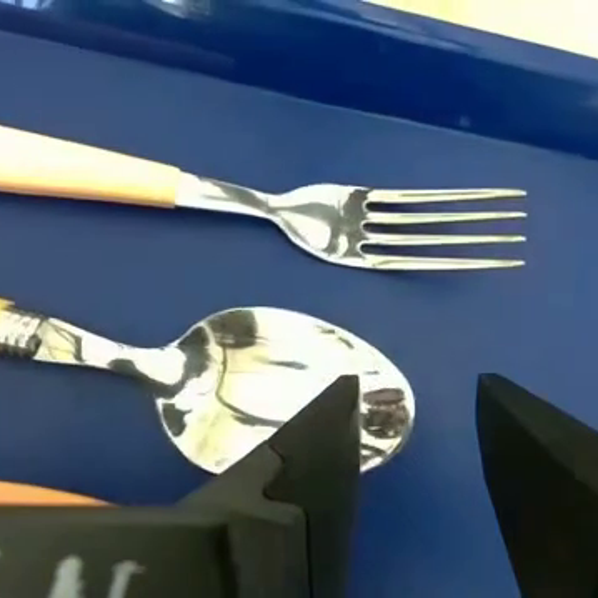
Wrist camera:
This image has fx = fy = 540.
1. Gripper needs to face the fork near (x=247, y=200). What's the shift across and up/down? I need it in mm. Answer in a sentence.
The gripper is lined up with the fork near (x=247, y=200) once it moves 41 millimeters left and 31 millimeters up.
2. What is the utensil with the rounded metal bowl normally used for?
It is a spoon, normally used for scooping up and eating food.
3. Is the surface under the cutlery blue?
Yes, the surface under the cutlery is blue.
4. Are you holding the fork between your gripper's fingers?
No, the fork is lying on the surface away from your gripper's fingers.
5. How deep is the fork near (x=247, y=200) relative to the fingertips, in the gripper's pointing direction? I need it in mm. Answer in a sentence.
Along where the gripper points, the separation between its tips and the fork near (x=247, y=200) is 48 millimeters.
